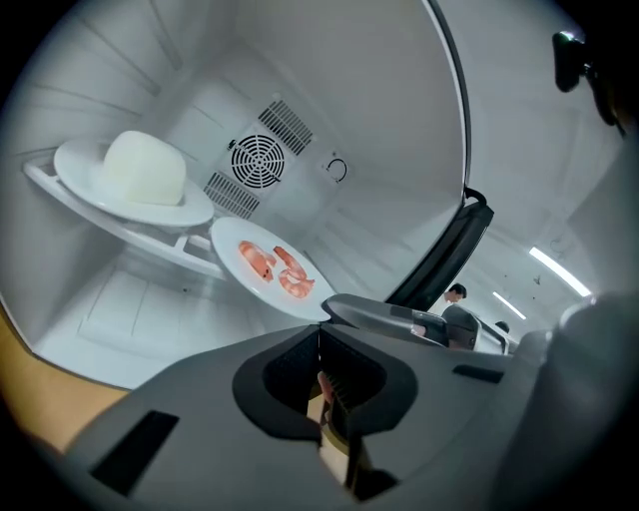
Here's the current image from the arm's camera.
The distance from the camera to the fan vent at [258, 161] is 19.9 cm.
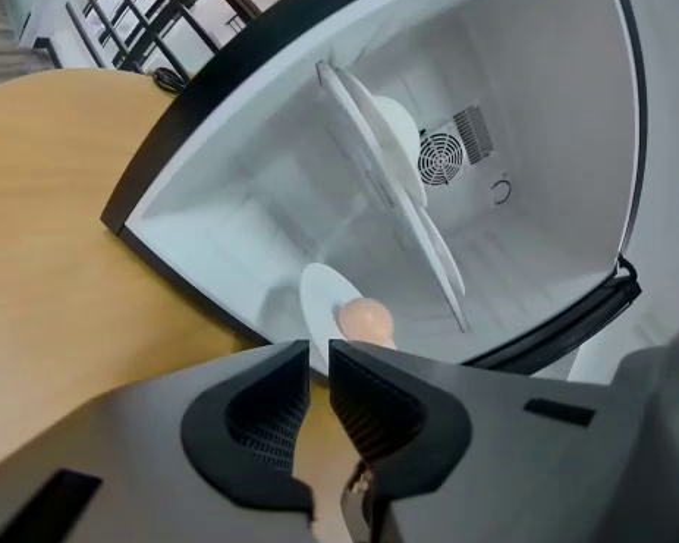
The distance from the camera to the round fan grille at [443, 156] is 28.4 cm.
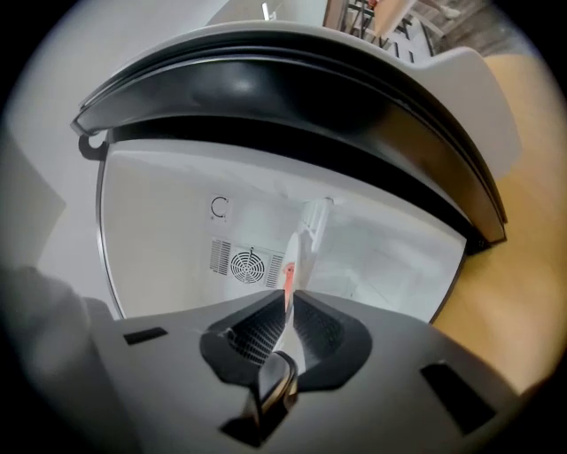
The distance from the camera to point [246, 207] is 27.6 cm.
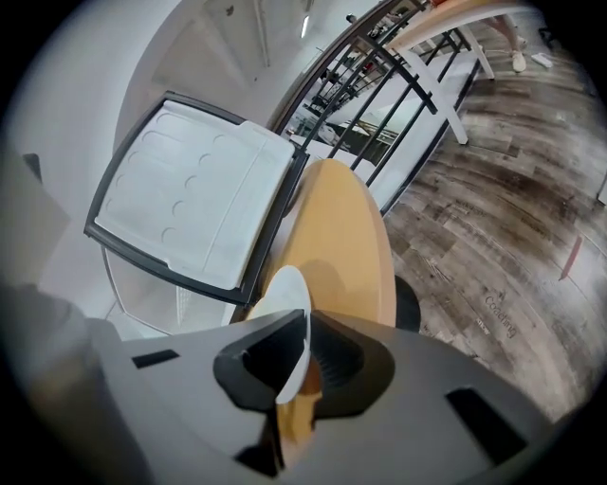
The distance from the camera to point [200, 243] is 24.5 cm.
